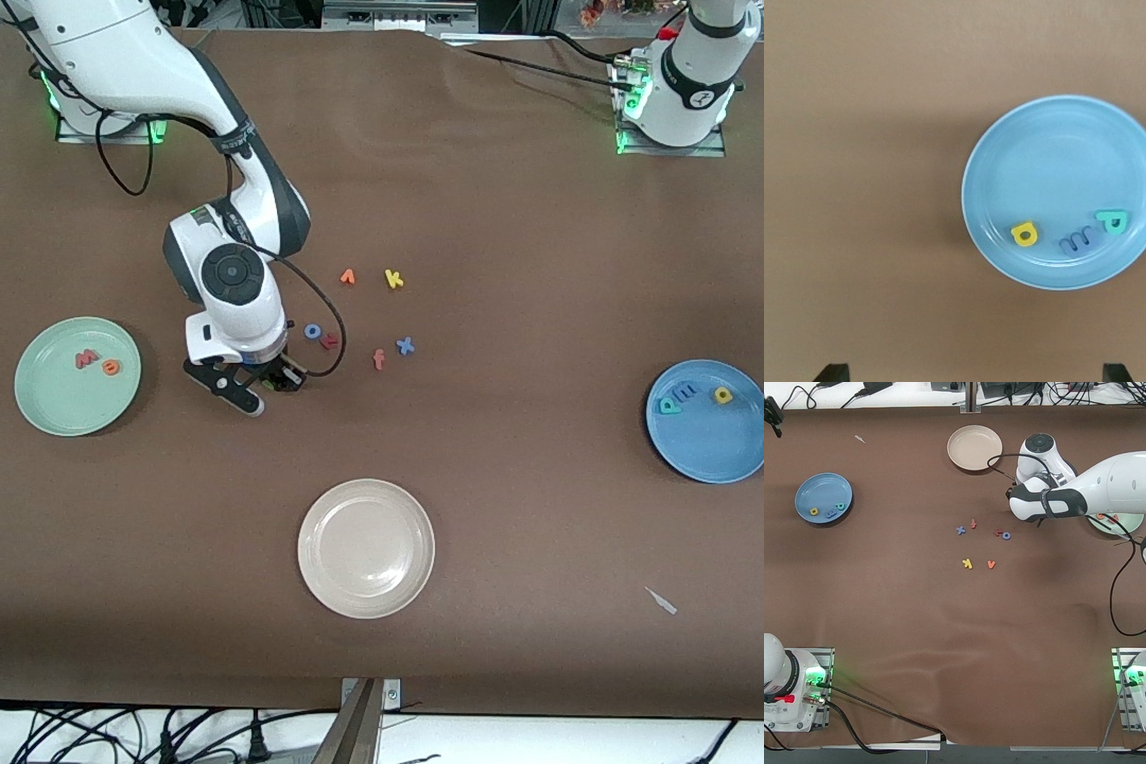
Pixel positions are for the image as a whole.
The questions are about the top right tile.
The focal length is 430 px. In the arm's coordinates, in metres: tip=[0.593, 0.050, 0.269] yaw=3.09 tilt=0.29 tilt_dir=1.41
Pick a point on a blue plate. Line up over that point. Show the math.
Blue plate: pixel (1056, 157)
Spot straight below the gripper: (1002, 169)
Gap right in the image ≈ 0.054 m
Gap up in the image ≈ 0.010 m
Image right, in the arm's axes = (cos(yaw), sin(yaw)) = (cos(3.09), sin(3.09)) = (-0.999, 0.052)
Image up, in the arm's axes = (-sin(yaw), cos(yaw)) = (-0.052, -0.999)
Move = gap right × image right + gap up × image up = 0.054 × (-0.999, 0.052) + 0.010 × (-0.052, -0.999) = (-0.054, -0.007) m
Target = tip + move = (0.593, 0.050) + (-0.054, -0.007) = (0.539, 0.043) m
Distance to move = √((-0.054)² + (-0.007)²) = 0.054 m
Lined up before moving (within 0.02 m)? 0.054 ≥ 0.02, so no
